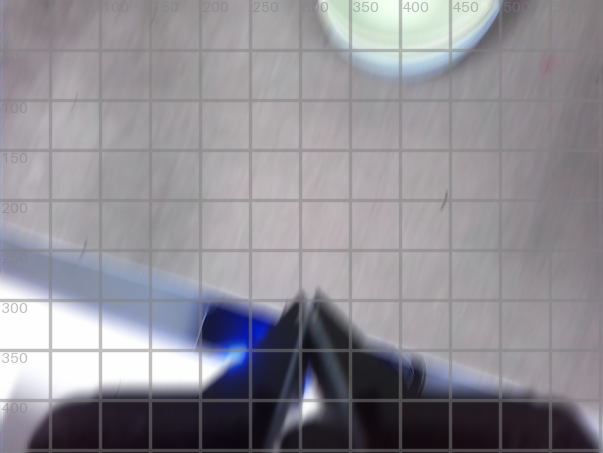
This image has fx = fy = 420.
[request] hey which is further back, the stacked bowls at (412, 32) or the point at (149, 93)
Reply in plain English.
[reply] In this photo, of the stacked bowls at (412, 32) and the point at (149, 93), the more distant one is the point at (149, 93).
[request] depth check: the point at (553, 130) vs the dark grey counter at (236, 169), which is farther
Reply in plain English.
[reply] Between the point at (553, 130) and the dark grey counter at (236, 169), the object deeper in the scene is the dark grey counter at (236, 169).
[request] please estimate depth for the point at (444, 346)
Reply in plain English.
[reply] From the viewpoint of this photo, the point at (444, 346) is 0.336 m away.
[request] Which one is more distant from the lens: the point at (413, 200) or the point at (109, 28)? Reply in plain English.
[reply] In this photo, of the point at (413, 200) and the point at (109, 28), the more distant one is the point at (109, 28).
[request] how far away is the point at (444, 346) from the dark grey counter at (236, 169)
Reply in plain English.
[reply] From the dark grey counter at (236, 169) to the point at (444, 346) it is 0.236 m.
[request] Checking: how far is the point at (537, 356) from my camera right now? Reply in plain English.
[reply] The z-distance from the camera to the point at (537, 356) is 0.318 m.
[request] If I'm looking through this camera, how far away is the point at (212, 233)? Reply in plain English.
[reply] The depth of the point at (212, 233) is 0.397 m.
